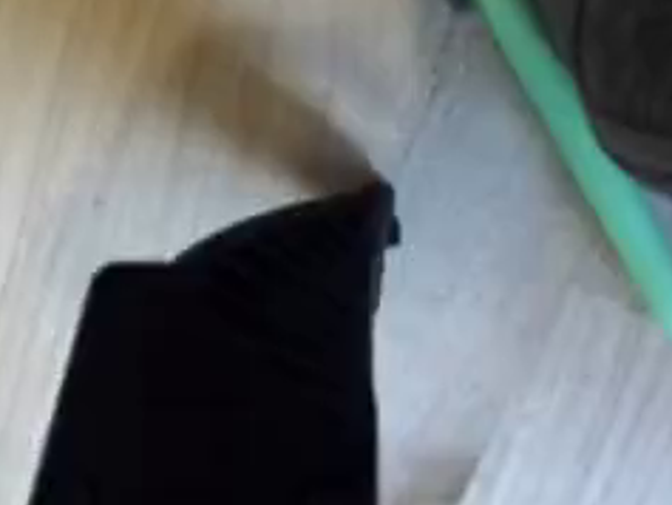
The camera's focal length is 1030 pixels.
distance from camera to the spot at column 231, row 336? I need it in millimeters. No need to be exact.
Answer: 135 mm
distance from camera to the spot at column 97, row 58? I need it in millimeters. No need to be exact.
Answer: 193 mm
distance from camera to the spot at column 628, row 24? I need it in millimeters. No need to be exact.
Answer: 153 mm
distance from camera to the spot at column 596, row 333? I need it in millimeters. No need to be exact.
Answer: 213 mm
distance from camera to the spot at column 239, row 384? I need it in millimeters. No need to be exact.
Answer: 126 mm
